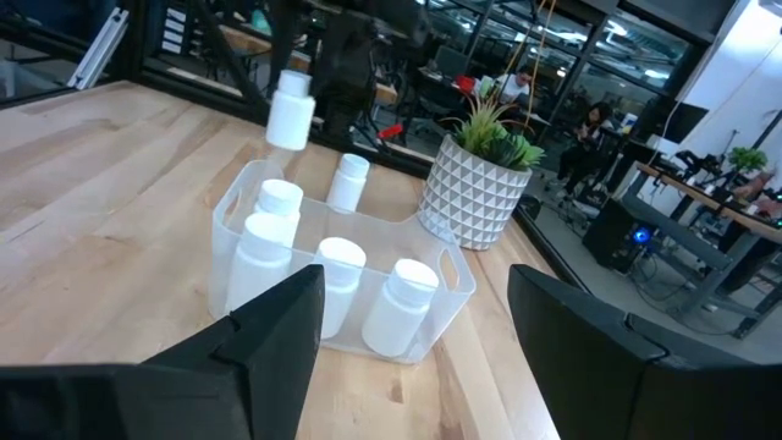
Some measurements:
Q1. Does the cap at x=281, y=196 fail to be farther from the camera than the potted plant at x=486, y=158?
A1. Yes.

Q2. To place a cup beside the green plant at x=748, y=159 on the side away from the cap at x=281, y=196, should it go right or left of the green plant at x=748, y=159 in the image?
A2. Right.

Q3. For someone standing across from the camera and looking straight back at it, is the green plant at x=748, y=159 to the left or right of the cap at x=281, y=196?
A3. Left.

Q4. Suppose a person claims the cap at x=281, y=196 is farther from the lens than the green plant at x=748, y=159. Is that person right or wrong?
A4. Wrong.

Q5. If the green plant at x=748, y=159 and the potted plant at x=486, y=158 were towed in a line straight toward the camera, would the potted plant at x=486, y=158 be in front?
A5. Yes.

